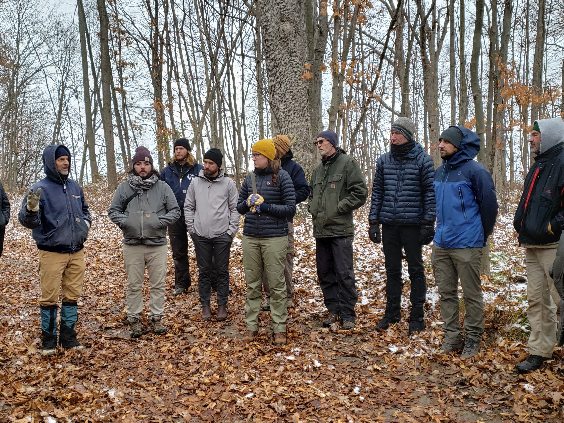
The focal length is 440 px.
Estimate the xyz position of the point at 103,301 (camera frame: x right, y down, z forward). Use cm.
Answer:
(-301, 153, 722)

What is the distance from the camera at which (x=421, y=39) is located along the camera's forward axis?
330 inches

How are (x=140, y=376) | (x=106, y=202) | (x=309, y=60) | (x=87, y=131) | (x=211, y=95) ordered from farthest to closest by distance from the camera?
(x=87, y=131) > (x=106, y=202) > (x=211, y=95) > (x=309, y=60) > (x=140, y=376)

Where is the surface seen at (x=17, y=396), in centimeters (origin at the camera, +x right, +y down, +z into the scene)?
(-248, 174, 394)

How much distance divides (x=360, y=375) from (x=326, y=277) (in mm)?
1620

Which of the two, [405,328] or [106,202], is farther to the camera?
[106,202]

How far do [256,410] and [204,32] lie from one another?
52.6 feet

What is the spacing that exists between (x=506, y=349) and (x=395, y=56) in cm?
1153

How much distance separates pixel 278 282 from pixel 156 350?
173cm

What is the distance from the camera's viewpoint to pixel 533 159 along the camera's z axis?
533 centimetres

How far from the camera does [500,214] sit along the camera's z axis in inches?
617

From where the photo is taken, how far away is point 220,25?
46.3 feet

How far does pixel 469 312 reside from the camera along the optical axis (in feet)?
16.5

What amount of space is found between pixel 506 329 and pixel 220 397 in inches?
138

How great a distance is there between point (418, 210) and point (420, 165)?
554mm

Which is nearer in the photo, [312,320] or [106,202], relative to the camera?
[312,320]

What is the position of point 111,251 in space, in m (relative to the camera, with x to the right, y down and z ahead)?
(-4.41, 1.04, 11.15)

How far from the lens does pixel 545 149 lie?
15.1 feet

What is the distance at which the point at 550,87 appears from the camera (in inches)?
685

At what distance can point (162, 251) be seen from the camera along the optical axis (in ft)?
19.1

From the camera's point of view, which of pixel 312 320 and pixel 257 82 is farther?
pixel 257 82

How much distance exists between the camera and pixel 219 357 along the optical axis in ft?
16.6

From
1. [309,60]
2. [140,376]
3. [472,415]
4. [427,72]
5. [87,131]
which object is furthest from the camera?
[87,131]
